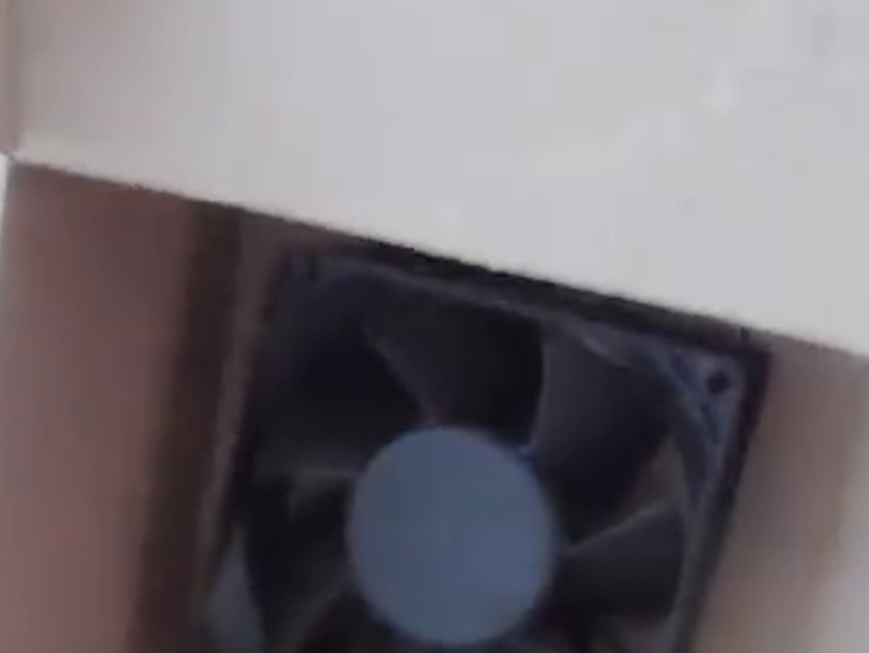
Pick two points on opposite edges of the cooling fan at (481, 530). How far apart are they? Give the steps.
Actual span ≈ 9.6 cm
Edges: (234, 466), (706, 589)
Span in the image = √((706 − 234)² + (589 − 466)²) = 488 px
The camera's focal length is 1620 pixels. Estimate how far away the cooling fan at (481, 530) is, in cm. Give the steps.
Depth = focal length × actual span ÷ span in the image = 1620 × 9.6 ÷ 488 = 31.9 cm
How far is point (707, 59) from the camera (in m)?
0.203
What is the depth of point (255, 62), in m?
0.229
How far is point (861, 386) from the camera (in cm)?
29.8
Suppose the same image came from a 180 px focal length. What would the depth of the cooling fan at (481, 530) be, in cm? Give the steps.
Depth = focal length × actual span ÷ span in the image = 180 × 9.6 ÷ 488 = 3.5 cm
